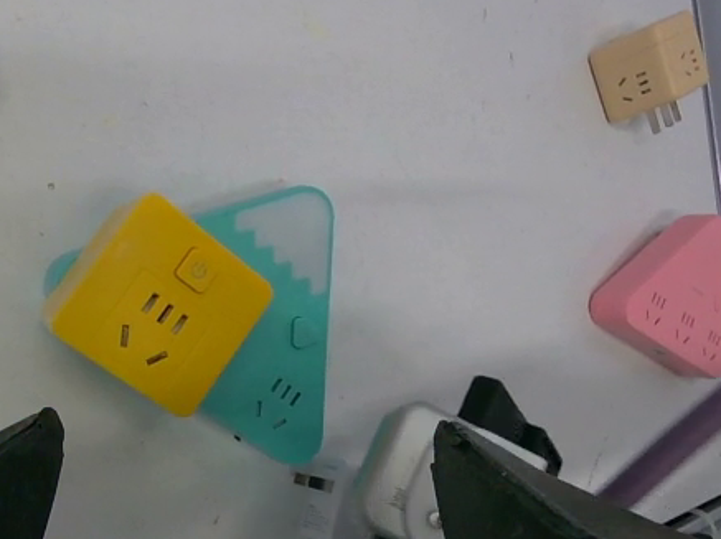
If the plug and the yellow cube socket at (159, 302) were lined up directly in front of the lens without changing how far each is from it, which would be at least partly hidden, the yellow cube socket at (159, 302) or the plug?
The plug.
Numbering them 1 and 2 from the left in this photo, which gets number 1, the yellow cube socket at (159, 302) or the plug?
The yellow cube socket.
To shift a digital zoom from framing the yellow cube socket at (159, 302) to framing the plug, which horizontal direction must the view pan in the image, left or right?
Right.
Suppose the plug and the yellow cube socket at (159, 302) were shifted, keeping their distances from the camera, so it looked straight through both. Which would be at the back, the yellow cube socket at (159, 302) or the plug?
The plug.
